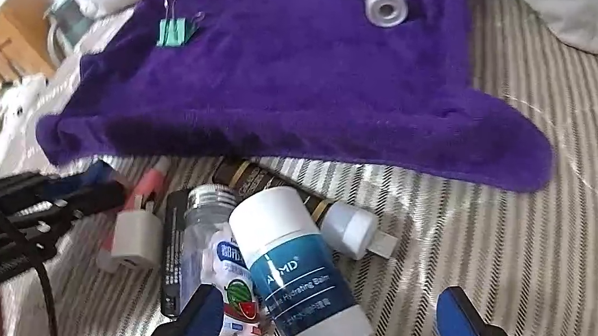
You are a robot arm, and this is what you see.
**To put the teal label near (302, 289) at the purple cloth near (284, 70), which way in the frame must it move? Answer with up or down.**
up

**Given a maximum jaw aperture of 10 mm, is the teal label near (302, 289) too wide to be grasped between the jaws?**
Yes.

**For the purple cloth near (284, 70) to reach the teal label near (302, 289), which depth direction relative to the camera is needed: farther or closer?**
closer

